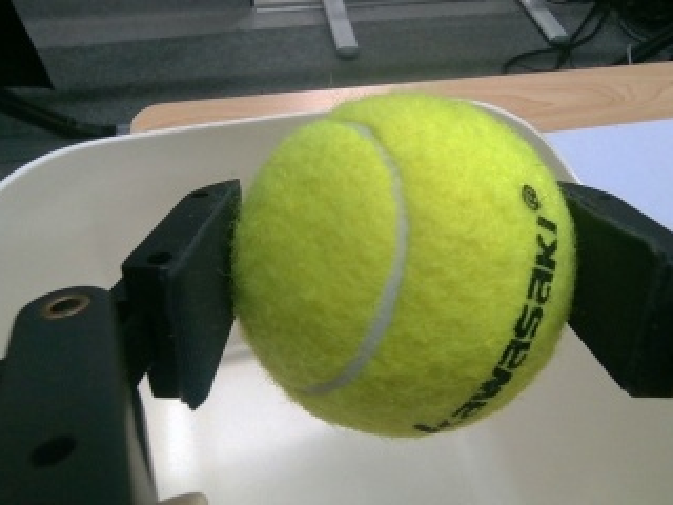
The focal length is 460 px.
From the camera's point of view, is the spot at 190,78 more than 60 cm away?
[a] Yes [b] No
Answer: [a]
